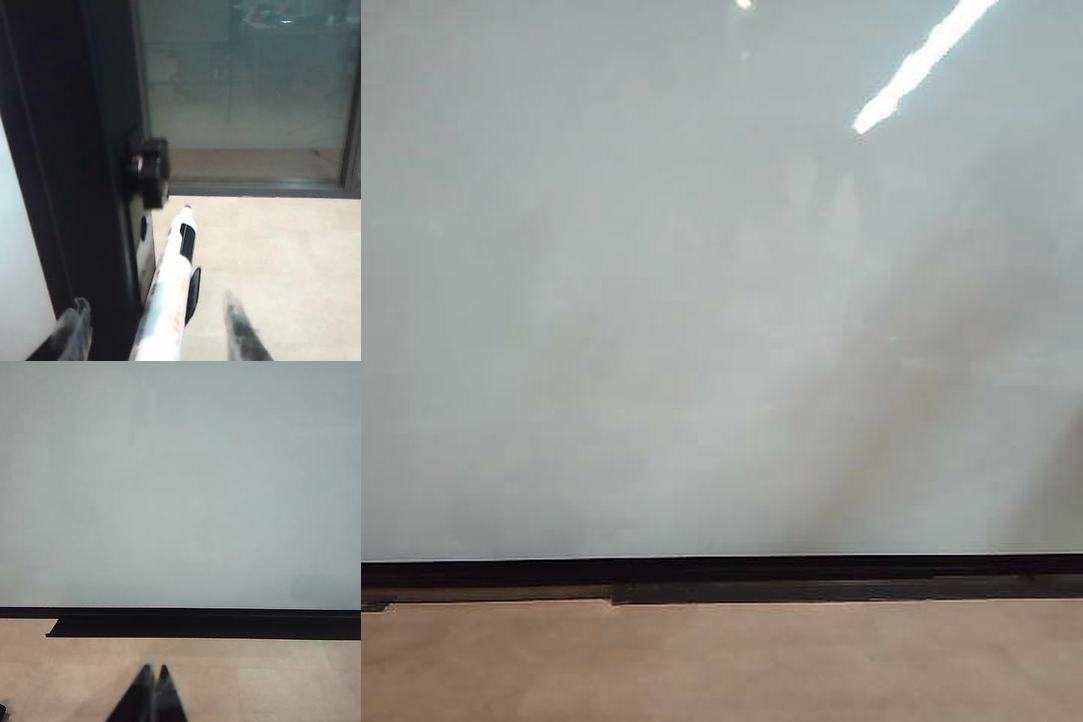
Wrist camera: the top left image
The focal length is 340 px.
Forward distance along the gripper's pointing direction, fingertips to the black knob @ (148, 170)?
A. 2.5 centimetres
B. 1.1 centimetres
A
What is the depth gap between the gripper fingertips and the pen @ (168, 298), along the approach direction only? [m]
0.019 metres
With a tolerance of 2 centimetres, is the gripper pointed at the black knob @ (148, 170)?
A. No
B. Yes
A
